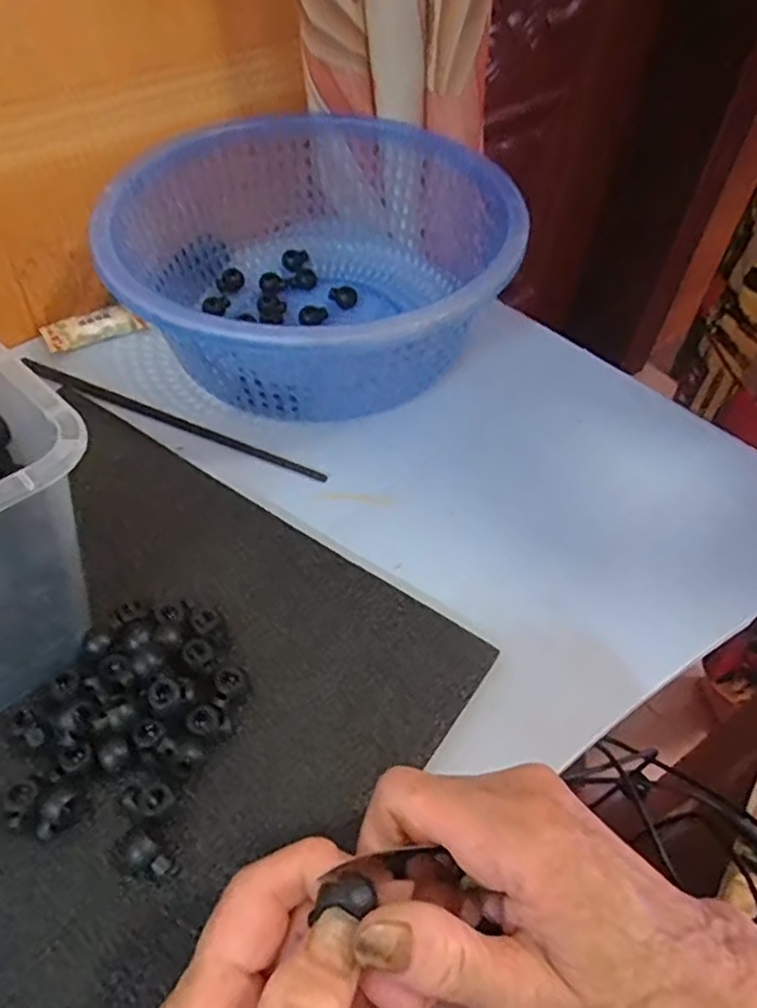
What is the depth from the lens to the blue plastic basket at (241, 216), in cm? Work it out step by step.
Edges: (90, 252), (526, 252)
Real span across the view ≈ 31.5 cm
Span in the image = 526 - 90 = 436 px
Focal length ≈ 690 px
Distance = focal length * real span / span in the image = 690 * 31.5 / 436 = 49.9 cm
